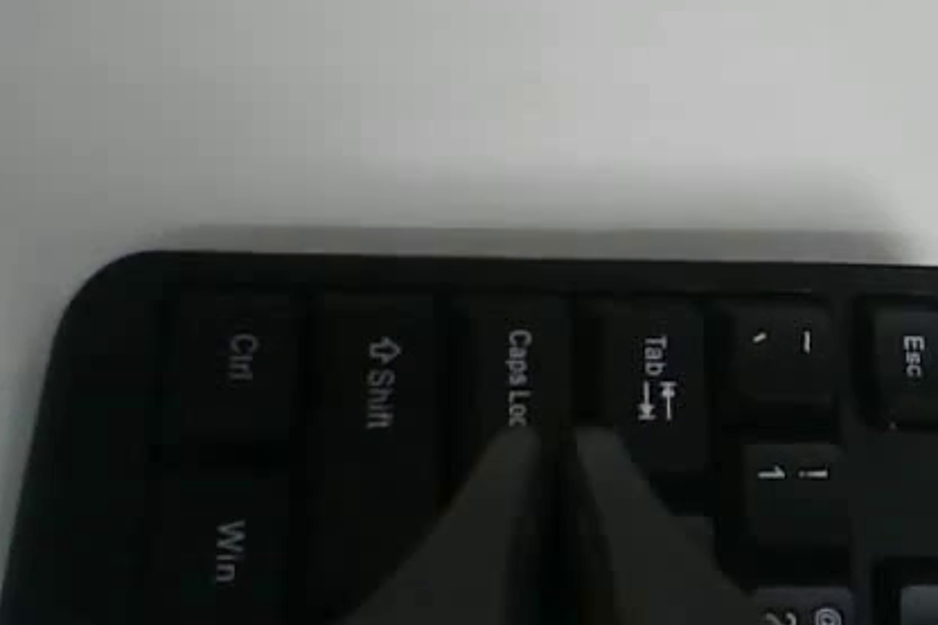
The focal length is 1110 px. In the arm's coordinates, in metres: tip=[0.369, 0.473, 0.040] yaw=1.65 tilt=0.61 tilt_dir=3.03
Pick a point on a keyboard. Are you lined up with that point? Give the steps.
Keyboard: at (262, 423)
Going straight down, the gripper lands at: (502, 557)
Offset right in the picture ≈ -0.035 m
Offset up in the picture ≈ 0.018 m
Picture right, in the arm's axes = (cos(yaw), sin(yaw)) = (cos(1.65), sin(1.65)) = (-0.079, 0.997)
Picture up, in the arm's axes = (-sin(yaw), cos(yaw)) = (-0.997, -0.079)
Move = offset right × picture right + offset up × picture up = -0.035 × (-0.079, 0.997) + 0.018 × (-0.997, -0.079) = (-0.015, -0.036) m
New position = tip + move = (0.369, 0.473) + (-0.015, -0.036) = (0.354, 0.437) m
Length of the move = √((-0.015)² + (-0.036)²) = 0.039 m
Lined up (within 0.02 m)? 0.039 ≥ 0.02, so no
